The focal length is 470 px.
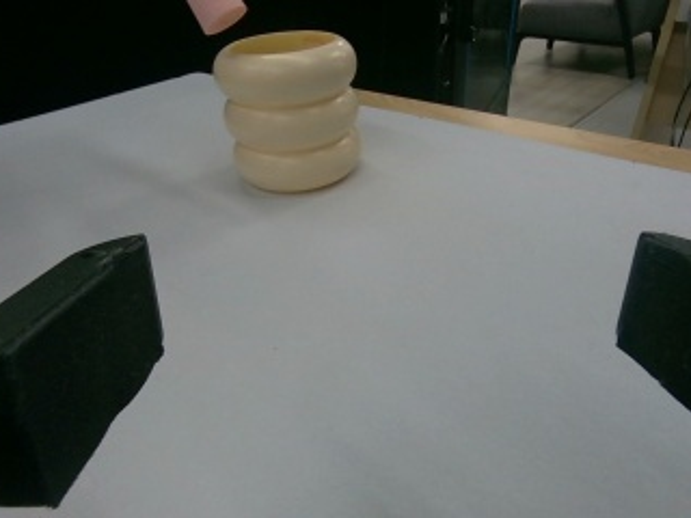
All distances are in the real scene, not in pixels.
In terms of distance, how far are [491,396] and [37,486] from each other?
16.9cm

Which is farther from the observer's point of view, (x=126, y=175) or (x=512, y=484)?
(x=126, y=175)

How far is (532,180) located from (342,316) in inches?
7.73

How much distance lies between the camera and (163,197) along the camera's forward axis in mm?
370

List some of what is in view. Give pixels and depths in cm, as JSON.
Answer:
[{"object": "cup", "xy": [290, 106], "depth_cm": 31.9}]

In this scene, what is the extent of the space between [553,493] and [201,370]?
153mm

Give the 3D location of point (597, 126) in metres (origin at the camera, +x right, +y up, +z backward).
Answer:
(1.235, 0.651, -2.264)

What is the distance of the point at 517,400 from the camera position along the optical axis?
19.1 cm

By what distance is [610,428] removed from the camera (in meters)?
0.176

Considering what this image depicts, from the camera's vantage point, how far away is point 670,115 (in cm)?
129.9

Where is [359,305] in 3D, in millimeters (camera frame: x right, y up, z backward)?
(8, -24, -247)

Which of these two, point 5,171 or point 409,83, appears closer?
point 5,171

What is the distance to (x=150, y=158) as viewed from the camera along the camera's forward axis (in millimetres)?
439

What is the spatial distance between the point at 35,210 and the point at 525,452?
380 mm

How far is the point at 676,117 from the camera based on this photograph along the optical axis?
4.201 ft

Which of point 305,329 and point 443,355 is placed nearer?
point 443,355

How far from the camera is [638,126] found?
1.375m

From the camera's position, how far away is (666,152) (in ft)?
1.354
